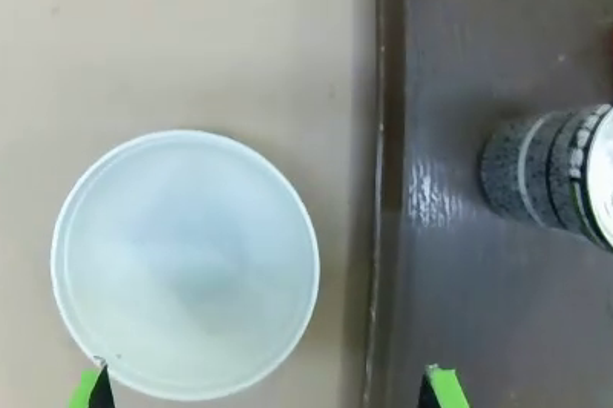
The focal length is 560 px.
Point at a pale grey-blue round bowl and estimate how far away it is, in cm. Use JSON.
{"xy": [184, 266], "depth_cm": 27.0}
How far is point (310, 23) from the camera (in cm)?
25.5
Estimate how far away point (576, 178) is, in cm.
15.4
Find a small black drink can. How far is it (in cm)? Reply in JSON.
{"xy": [590, 175], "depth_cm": 14.7}
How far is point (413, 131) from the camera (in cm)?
25.9
